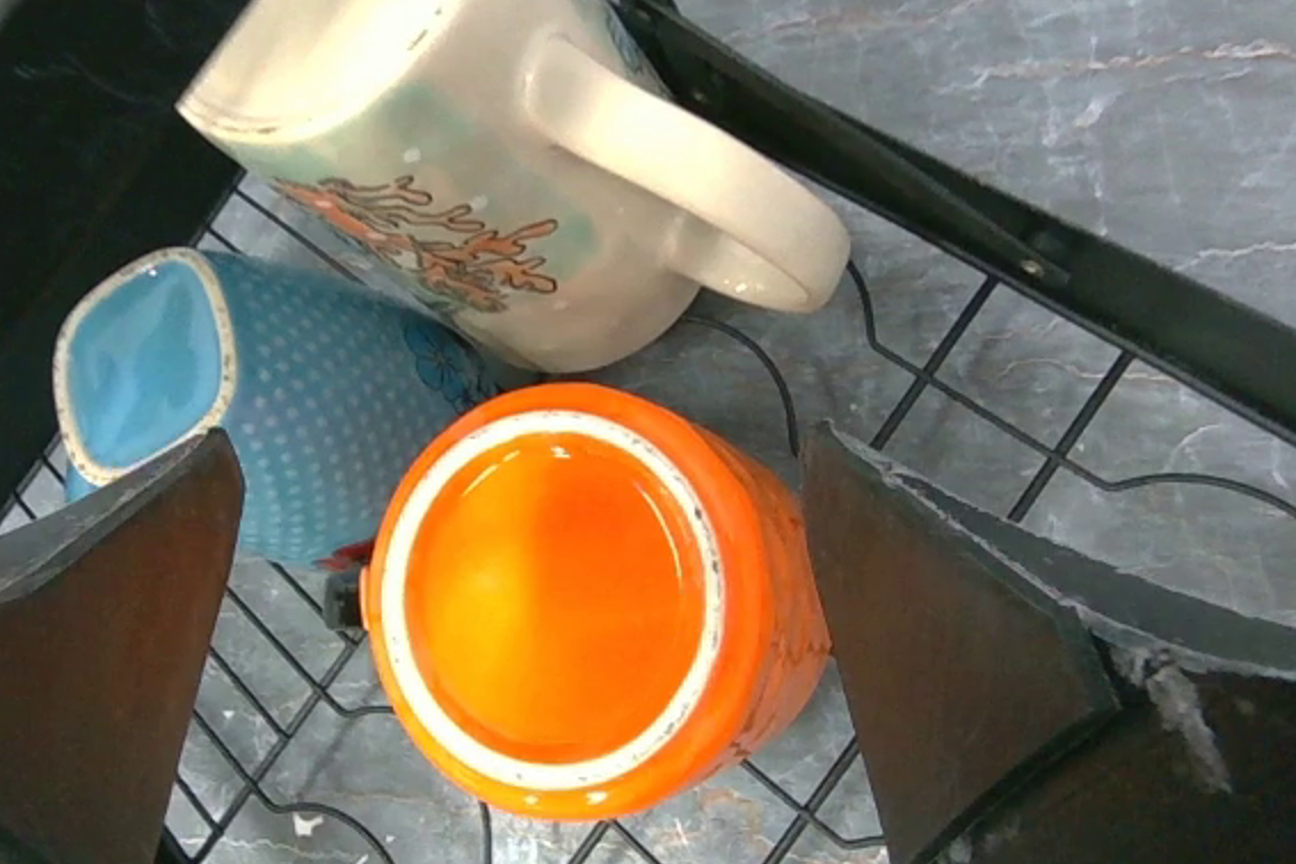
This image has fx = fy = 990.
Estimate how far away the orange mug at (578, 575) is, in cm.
18.2
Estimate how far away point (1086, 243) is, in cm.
20.7
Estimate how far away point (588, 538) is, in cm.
18.8
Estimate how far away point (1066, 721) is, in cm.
7.6
